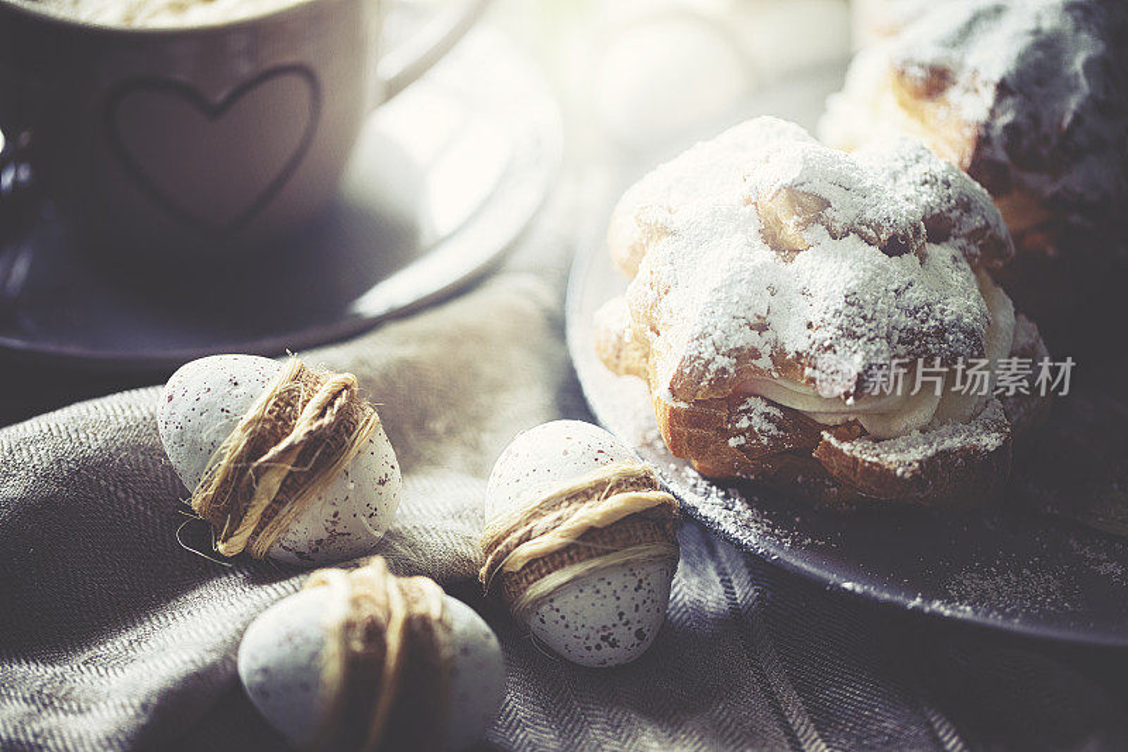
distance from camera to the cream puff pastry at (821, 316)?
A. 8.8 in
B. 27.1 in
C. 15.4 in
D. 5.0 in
A
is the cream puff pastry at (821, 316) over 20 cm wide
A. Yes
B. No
B
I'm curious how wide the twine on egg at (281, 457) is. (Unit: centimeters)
1.7 cm
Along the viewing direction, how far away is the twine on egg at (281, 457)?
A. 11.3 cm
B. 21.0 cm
B
